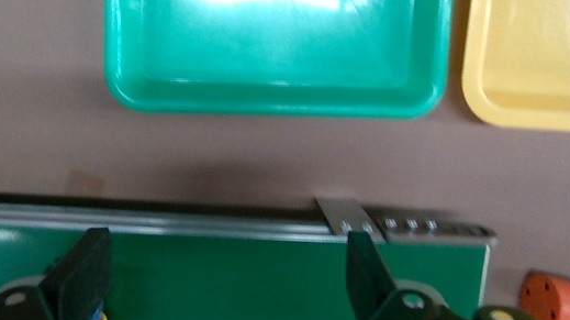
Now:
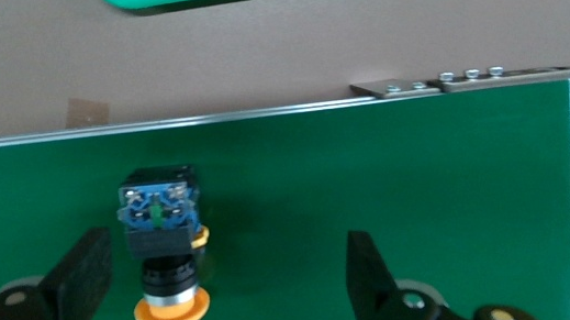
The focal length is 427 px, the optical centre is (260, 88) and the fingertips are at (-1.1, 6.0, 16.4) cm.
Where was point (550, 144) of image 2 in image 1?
[463, 298]
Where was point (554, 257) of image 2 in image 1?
out of view
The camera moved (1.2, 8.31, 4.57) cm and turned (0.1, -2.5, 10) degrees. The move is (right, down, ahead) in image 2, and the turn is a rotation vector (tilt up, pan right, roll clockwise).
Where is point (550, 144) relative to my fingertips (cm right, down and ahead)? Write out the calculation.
Same point in image 1: (463, 298)
Lens distortion: small
Without the rotation = (463, 298) rotated by (-0.1, 2.5, -10) degrees = (521, 263)
Parallax in y = 263 - 144 = 119 px
Pixels from centre = 263 - 88 = 175 px
Depth = (focal length · move down - pixels from centre · move ahead) / parallax = (427 · 8.31 - 175 · 4.57) / 119 = (3548.37 - 799.75) / 119 = 2748.62 / 119 = 23.1 cm
Right of the camera ≈ 15.9 cm
Down from the camera ≈ 3.1 cm
From the fingertips = (right, down, depth) - fingertips = (15.9, 3.1, 23.1) - (-1.1, 6.0, 16.4) = (17.0, -2.9, 6.7) cm
Would closing now pinch that exact spot? no
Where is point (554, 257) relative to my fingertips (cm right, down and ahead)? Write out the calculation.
Same point in image 1: out of view, so can't triangulate
Estimated depth ≈ 24.6 cm
Right of the camera ≈ 17.1 cm
Down from the camera ≈ 9.9 cm
From the fingertips = (right, down, depth) - fingertips = (17.1, 9.9, 24.6) - (-1.1, 6.0, 16.4) = (18.2, 3.9, 8.2) cm
Would closing now pinch that exact spot? no
